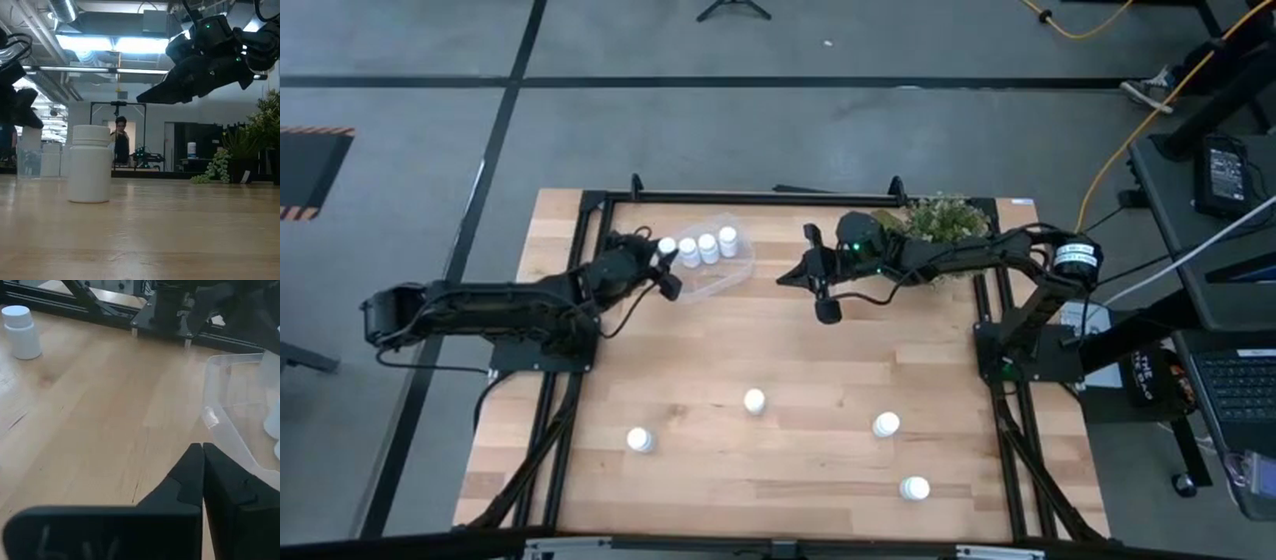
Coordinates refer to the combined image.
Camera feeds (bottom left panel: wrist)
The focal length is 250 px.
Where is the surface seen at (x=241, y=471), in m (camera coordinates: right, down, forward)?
(0.032, 0.016, 0.076)

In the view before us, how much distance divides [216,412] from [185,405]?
6.6 cm

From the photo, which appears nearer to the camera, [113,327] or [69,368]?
[69,368]

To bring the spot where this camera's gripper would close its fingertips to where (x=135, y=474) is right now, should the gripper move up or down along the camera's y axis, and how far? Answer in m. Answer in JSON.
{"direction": "down", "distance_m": 0.040}

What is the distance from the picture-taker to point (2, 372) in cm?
39.1

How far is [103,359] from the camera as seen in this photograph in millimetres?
429

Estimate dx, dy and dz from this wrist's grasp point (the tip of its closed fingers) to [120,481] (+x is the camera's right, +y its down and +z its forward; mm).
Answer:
(-45, 46, 161)

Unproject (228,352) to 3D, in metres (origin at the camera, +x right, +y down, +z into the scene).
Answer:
(0.173, -0.131, 0.471)

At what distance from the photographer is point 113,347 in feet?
1.50

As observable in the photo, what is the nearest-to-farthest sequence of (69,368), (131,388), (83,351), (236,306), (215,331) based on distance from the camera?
(236,306) < (131,388) < (69,368) < (83,351) < (215,331)

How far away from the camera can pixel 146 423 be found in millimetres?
328

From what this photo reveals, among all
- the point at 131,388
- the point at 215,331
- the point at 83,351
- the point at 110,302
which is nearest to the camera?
the point at 131,388

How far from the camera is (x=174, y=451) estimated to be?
0.30m

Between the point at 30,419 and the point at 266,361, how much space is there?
0.30 metres

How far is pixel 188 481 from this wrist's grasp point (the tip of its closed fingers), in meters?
0.04

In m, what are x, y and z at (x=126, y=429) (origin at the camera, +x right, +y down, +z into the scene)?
(-0.016, 0.012, 0.320)

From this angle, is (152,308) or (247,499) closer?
(247,499)

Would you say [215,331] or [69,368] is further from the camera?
[215,331]

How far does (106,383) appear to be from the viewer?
15.09 inches

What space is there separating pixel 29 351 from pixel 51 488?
242mm

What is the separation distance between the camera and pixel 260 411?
1.156 feet

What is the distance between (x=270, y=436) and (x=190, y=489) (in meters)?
0.30

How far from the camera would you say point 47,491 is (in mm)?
259

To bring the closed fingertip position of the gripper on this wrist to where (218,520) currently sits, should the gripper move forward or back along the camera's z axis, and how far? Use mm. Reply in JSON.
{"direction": "back", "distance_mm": 33}

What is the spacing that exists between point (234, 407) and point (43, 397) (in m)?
0.27

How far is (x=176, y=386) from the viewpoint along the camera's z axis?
0.39 metres
